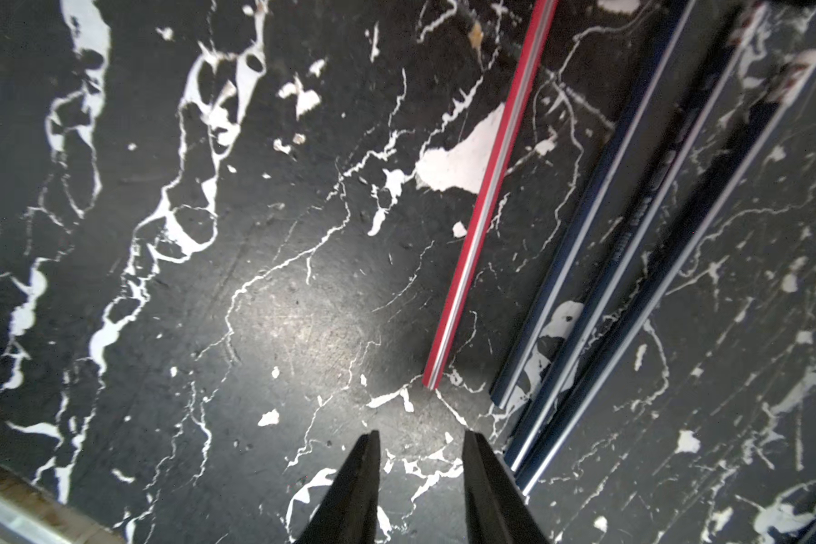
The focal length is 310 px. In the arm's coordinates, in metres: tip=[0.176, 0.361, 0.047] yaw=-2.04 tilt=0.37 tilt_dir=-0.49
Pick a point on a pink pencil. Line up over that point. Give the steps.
Pink pencil: at (486, 201)
Spot straight below the gripper: (425, 396)
Offset right in the image: about 0.023 m
Offset up in the image: about 0.074 m
Image right, in the arm's axes = (cos(yaw), sin(yaw)) = (cos(-2.04), sin(-2.04)) = (-0.452, -0.892)
Image up, in the arm's axes = (-sin(yaw), cos(yaw)) = (0.892, -0.452)
Move = offset right * image right + offset up * image up = 0.023 * (-0.452, -0.892) + 0.074 * (0.892, -0.452) = (0.056, -0.054) m
Goal = tip + move = (0.176, 0.361) + (0.056, -0.054) = (0.232, 0.307) m
Length of the move = sqrt(0.056^2 + (-0.054)^2) = 0.078 m
Lined up already (within 0.02 m)? 0.078 >= 0.02, so no
